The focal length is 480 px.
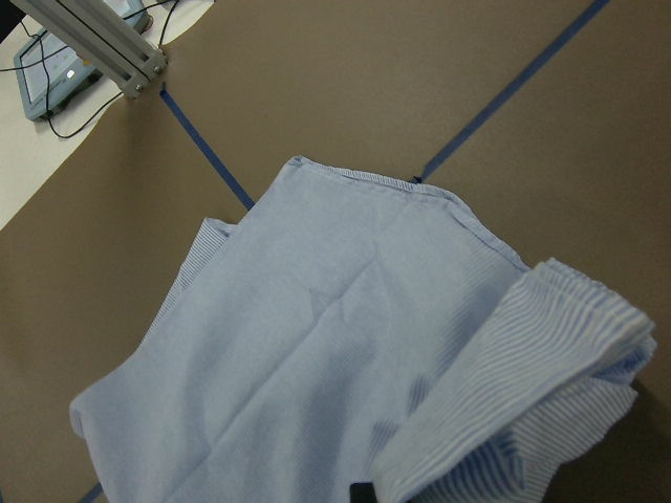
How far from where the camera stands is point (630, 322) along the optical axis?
8.57 inches

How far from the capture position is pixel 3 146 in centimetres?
94.8

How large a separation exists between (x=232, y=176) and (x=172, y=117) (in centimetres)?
14.2

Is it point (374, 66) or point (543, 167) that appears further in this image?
point (374, 66)

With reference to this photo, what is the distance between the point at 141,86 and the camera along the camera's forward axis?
0.609 m

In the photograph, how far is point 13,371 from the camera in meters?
0.551

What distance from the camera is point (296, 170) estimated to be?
0.461m

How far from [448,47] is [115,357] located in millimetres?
442

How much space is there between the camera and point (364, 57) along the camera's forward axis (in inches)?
19.05

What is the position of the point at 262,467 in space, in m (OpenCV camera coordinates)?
(-0.058, 0.170, 0.377)

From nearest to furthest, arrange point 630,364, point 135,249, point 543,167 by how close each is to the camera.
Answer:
point 630,364, point 543,167, point 135,249

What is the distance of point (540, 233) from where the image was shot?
35.4cm

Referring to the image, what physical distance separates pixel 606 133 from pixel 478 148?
9.1cm

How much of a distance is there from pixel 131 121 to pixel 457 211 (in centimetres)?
44.5

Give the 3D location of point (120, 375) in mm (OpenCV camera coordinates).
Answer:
(-205, 119, 459)

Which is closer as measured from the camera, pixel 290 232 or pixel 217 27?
pixel 290 232

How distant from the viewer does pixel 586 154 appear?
35.8 cm

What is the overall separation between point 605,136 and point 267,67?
351 millimetres

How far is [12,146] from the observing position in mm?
934

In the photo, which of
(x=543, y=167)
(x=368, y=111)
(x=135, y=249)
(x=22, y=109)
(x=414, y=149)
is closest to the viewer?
(x=543, y=167)

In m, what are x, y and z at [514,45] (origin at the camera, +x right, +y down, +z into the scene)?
(0.151, -0.175, 0.414)

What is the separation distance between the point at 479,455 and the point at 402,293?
17.3 centimetres

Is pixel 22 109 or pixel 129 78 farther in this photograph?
pixel 22 109
